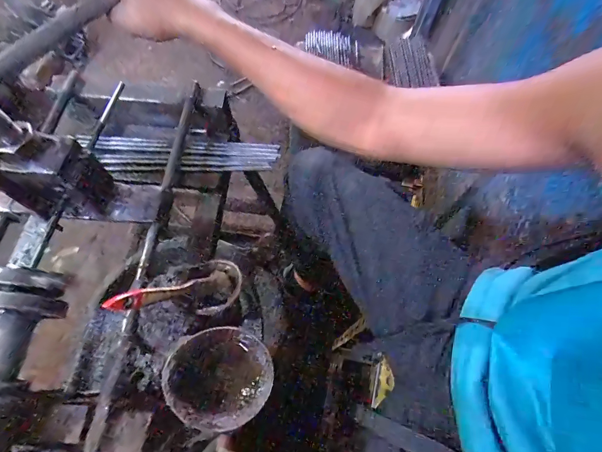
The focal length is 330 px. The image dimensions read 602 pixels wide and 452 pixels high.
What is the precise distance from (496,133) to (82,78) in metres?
0.596

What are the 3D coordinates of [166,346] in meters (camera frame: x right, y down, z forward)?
(-0.164, 0.146, 0.397)

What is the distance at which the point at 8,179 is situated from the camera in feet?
1.174

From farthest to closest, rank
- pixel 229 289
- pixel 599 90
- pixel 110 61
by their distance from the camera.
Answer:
pixel 110 61, pixel 229 289, pixel 599 90

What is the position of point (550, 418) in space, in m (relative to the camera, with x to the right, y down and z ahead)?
(0.251, 0.194, 0.329)

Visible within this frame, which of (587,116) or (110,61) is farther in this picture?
(110,61)

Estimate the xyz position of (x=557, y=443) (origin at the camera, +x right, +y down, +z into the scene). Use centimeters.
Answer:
(25.2, 21.4, 32.1)

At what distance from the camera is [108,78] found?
524 millimetres

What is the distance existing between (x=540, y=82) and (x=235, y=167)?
1.403ft

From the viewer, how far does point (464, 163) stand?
0.345 meters

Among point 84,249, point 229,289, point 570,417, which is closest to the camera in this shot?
point 570,417

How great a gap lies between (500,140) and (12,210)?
1.934 feet

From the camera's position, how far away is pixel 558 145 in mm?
304

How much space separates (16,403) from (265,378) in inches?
10.00

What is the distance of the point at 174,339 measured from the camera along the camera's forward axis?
15.88 inches

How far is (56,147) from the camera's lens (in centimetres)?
35.9

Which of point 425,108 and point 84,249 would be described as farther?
point 84,249

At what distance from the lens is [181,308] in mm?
422

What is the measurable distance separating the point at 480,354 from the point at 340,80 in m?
0.346

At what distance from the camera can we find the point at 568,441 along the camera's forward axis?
31.8 centimetres

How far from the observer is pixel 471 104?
0.308 meters

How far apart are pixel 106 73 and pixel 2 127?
0.242 meters

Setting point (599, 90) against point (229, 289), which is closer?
point (599, 90)
